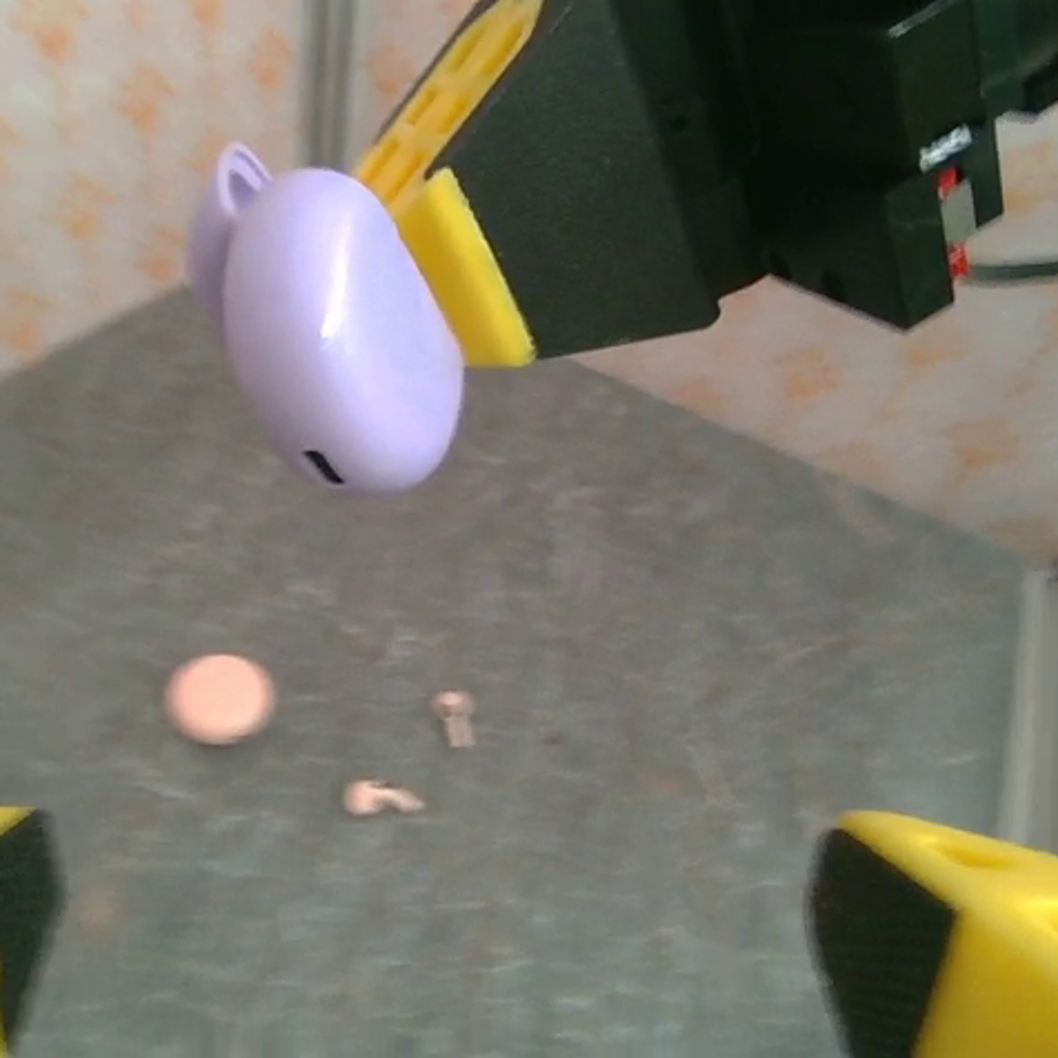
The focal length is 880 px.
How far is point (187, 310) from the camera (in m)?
0.734
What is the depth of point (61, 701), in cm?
45.1
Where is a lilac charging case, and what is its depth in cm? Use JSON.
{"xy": [347, 358], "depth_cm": 10.9}
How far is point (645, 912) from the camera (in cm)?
40.8
